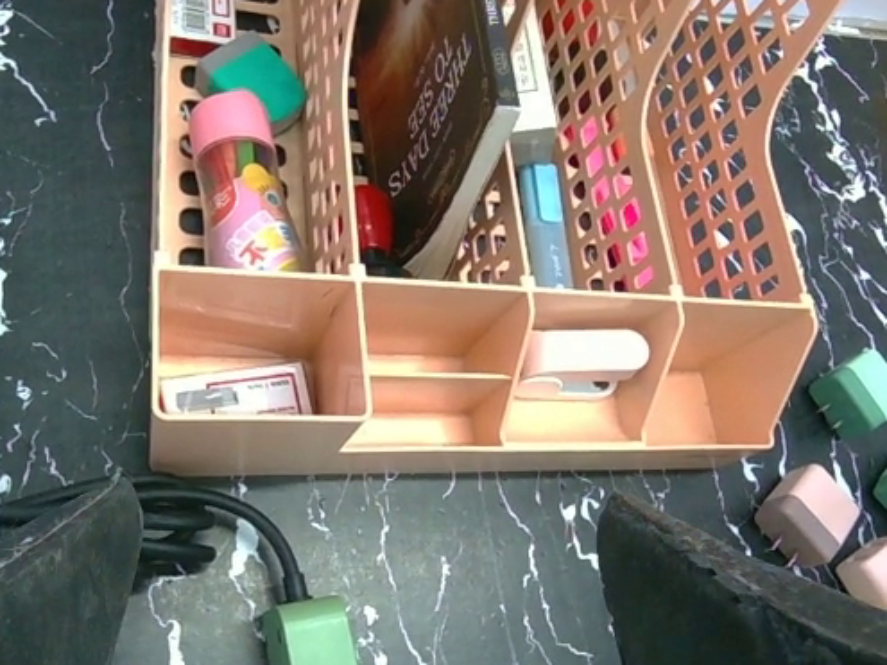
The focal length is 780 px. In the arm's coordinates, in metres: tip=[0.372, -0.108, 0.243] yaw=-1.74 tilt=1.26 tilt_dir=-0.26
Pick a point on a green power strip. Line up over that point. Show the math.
Green power strip: at (307, 630)
Spot straight below the gripper: (227, 626)
Offset right in the image ~ 0.027 m
Offset up in the image ~ -0.005 m
Image right, in the arm's axes = (cos(yaw), sin(yaw)) = (cos(-1.74), sin(-1.74)) = (-0.168, -0.986)
Image up, in the arm's axes = (-sin(yaw), cos(yaw)) = (0.986, -0.168)
Move = offset right * image right + offset up * image up = 0.027 * (-0.168, -0.986) + (-0.005) * (0.986, -0.168) = (-0.009, -0.026) m
Goal = tip + move = (0.372, -0.108) + (-0.009, -0.026) = (0.363, -0.134) m
Distance to move = sqrt((-0.009)**2 + (-0.026)**2) = 0.028 m
Lined up before the move (within 0.02 m)? 0.028 >= 0.02, so no
